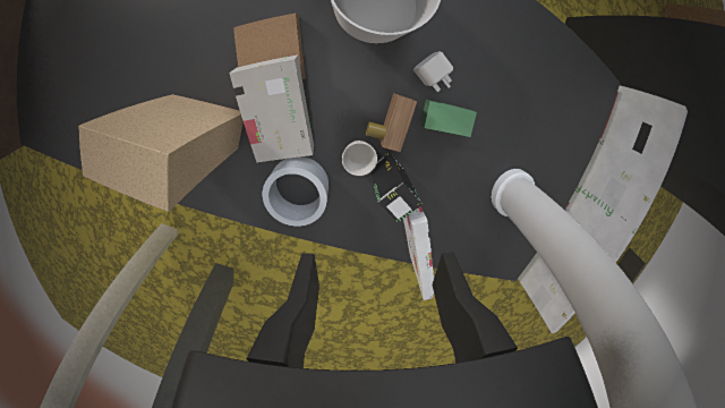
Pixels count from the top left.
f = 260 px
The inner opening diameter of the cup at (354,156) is 4.6 cm.
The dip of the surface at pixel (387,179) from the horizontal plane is 90°.
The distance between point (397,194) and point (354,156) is 11.9 cm.
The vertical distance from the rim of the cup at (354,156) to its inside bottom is 3.1 cm.
